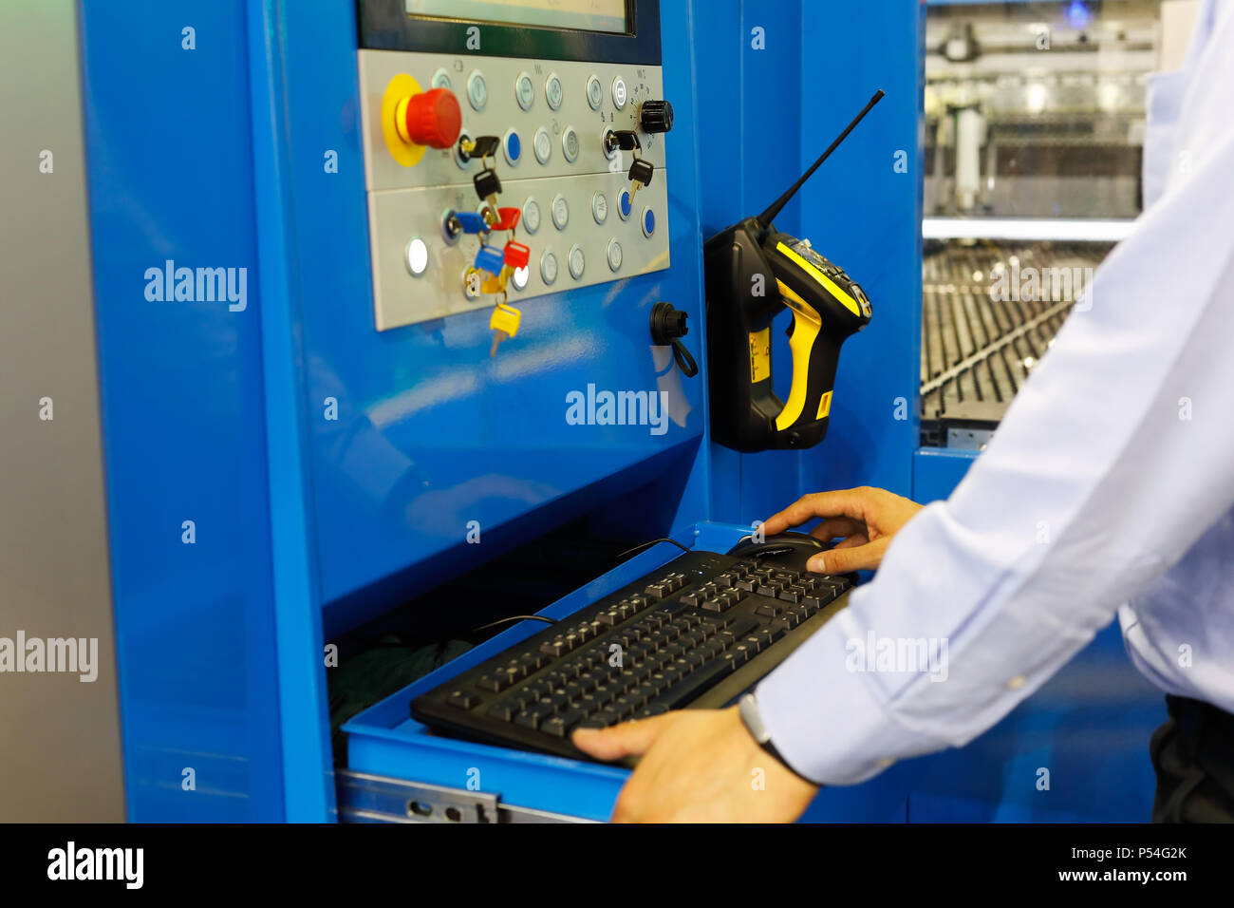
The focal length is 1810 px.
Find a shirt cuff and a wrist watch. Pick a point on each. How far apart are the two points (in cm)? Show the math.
Shirt cuff: pixel (834, 713), depth ≈ 116.7 cm
Wrist watch: pixel (763, 732), depth ≈ 117.8 cm
Gap across the image ≈ 4.8 cm
Depth gap = 117.8 − 116.7 = 1.1 cm
Straight-line distance = √(gap across the image² + depth gap²) = √(4.8² + 1.1²) = 4.9 cm
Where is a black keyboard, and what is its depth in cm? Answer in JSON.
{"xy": [641, 652], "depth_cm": 134.2}
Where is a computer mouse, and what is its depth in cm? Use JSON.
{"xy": [777, 546], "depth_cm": 161.0}
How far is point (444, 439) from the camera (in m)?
1.336
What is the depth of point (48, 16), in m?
1.115
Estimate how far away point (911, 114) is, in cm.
189.8
